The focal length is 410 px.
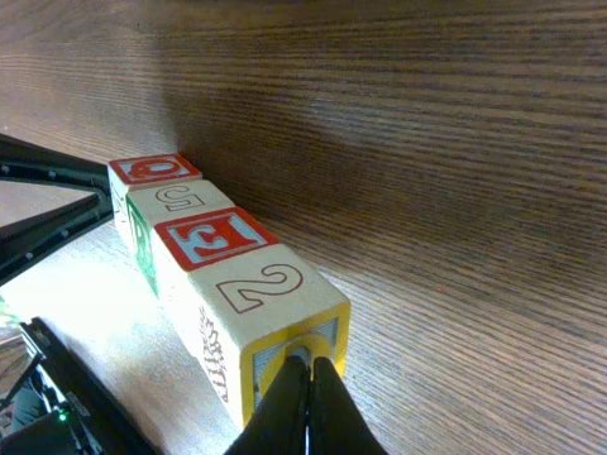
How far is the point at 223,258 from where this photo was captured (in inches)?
4.32

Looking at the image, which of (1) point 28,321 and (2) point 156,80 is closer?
(2) point 156,80

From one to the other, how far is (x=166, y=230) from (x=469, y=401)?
0.101 metres

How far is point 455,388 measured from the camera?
0.387 ft

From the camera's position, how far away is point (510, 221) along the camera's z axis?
0.310ft

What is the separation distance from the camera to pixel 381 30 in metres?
0.102

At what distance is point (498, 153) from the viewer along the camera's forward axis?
0.302 ft

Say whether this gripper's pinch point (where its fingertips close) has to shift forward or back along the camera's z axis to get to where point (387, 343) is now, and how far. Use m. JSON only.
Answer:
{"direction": "forward", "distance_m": 0.036}

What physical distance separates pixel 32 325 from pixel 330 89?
1.816 ft

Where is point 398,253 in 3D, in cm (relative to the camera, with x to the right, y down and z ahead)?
(2.8, 0.7, 11.8)

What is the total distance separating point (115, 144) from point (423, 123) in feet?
0.593

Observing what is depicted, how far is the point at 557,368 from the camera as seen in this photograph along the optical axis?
9.7 centimetres

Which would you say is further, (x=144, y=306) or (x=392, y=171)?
(x=144, y=306)

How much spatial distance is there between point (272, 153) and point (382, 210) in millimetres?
46

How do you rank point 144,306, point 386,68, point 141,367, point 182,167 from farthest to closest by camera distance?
point 141,367 > point 144,306 > point 182,167 > point 386,68

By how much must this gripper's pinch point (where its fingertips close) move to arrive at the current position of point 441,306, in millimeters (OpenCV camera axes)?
(38, -13, 18)

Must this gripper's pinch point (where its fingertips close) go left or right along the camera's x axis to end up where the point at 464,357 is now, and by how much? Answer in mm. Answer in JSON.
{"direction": "right", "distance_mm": 44}

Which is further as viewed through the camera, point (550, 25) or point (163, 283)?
point (163, 283)

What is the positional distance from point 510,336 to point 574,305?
0.018 metres

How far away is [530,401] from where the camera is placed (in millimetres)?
104

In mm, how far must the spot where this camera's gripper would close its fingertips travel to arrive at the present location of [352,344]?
50

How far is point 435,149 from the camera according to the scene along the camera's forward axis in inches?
4.00

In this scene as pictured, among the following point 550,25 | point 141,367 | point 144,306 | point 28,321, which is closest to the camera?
point 550,25

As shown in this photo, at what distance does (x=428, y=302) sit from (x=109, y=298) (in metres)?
0.262

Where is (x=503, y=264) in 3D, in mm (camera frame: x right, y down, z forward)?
(48, 9, 98)

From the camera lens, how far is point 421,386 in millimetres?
127

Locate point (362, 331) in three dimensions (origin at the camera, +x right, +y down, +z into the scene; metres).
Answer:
(0.020, 0.035, 0.137)
